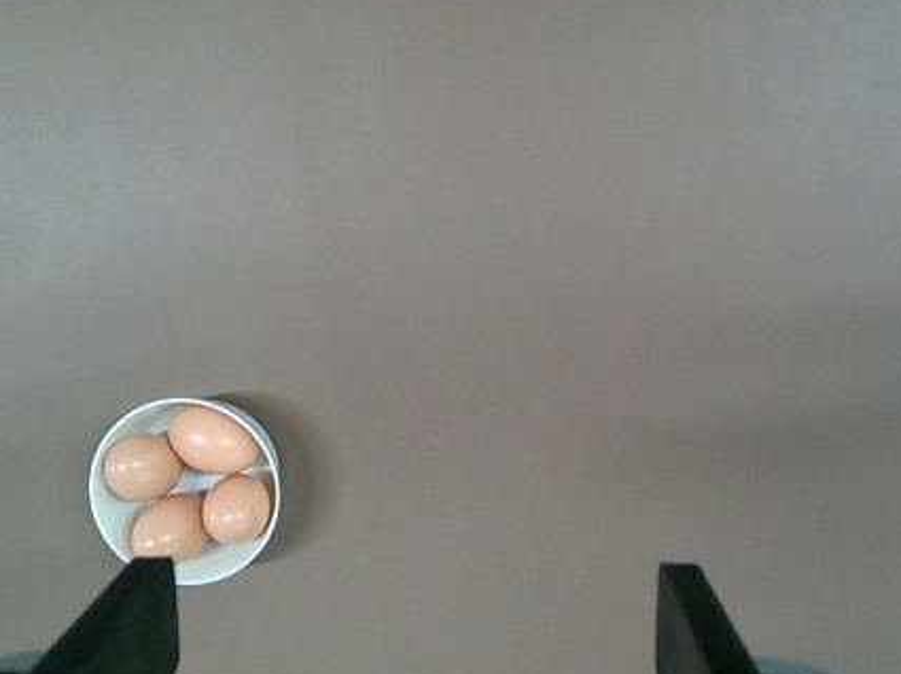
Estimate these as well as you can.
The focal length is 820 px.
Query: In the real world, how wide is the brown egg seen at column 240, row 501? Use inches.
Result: 1.6 inches.
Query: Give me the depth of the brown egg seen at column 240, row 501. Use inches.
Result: 19.9 inches.
